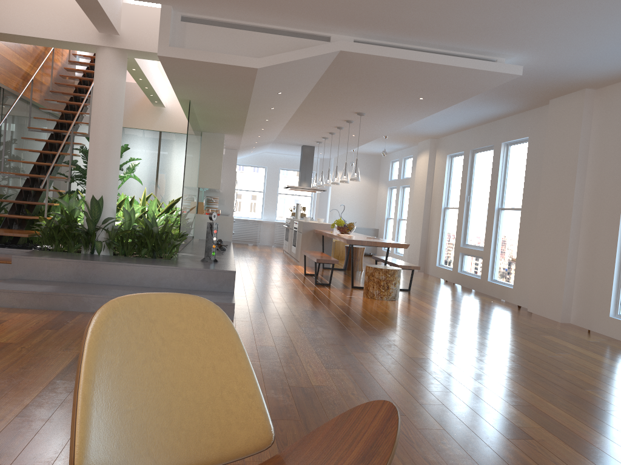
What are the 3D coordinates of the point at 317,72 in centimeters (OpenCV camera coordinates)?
(7, -168, 565)

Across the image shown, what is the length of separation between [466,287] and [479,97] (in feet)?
11.0

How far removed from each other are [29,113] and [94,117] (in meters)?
2.39

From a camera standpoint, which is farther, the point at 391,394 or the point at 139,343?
the point at 391,394

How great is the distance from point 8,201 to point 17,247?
0.78 meters

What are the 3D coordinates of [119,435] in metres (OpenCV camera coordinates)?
(-0.49, 0.52, 1.38)

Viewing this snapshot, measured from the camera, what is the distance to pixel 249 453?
153cm

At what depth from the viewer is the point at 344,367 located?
364 centimetres

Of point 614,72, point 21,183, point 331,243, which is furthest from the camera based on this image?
point 331,243

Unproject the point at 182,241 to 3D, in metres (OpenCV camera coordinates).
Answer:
(-1.38, 0.09, 5.79)

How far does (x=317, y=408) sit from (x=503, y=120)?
6664mm

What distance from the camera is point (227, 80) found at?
17.7 feet

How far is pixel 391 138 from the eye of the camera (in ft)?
36.8

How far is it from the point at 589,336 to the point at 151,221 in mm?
5013

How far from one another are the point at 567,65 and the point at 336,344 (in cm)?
365

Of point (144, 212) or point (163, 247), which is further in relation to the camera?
point (144, 212)

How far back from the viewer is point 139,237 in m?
5.85

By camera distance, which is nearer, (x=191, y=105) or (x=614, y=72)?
(x=614, y=72)

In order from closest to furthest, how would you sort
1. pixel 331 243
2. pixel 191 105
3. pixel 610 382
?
pixel 610 382
pixel 191 105
pixel 331 243

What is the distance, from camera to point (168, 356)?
61.7 inches

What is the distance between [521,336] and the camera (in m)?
5.21

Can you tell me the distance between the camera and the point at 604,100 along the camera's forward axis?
5982 mm

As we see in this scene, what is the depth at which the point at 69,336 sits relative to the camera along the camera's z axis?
3780 millimetres
